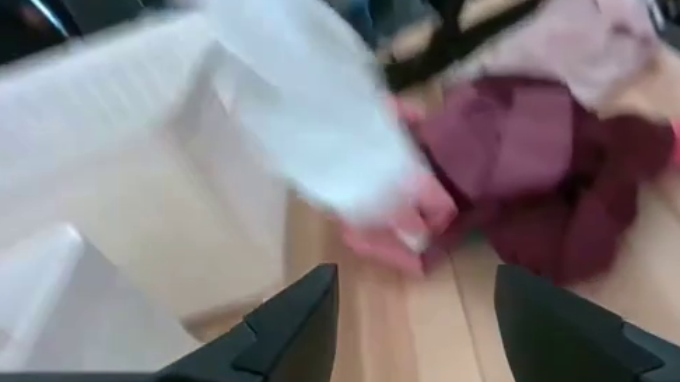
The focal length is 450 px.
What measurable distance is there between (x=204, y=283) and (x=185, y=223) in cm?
8.0

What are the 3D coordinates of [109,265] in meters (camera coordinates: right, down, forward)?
(-0.117, 0.038, 0.241)

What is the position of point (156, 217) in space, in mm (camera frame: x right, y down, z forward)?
(-146, 22, 374)

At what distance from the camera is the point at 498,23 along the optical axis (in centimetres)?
59.7

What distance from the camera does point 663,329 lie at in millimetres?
261

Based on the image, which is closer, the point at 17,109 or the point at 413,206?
the point at 413,206

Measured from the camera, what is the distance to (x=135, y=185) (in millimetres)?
350

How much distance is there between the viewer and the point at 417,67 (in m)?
0.60

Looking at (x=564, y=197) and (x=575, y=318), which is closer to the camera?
(x=575, y=318)

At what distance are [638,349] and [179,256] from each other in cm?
39.2

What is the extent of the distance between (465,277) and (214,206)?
211 millimetres

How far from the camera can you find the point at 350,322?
391 mm

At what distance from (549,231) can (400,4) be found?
268.0 centimetres

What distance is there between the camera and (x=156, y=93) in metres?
0.59

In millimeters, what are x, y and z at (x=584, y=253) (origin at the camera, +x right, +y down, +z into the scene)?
(163, 42, 288)

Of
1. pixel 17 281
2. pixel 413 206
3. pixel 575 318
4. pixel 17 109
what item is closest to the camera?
pixel 575 318

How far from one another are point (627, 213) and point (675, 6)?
0.43 metres

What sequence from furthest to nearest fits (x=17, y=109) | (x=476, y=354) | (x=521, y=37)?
(x=17, y=109) → (x=521, y=37) → (x=476, y=354)

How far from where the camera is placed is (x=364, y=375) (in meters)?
0.35

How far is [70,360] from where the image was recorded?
0.20 metres

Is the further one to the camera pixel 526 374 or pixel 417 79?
pixel 417 79

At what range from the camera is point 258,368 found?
60mm

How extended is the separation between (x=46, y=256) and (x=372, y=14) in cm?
284.9
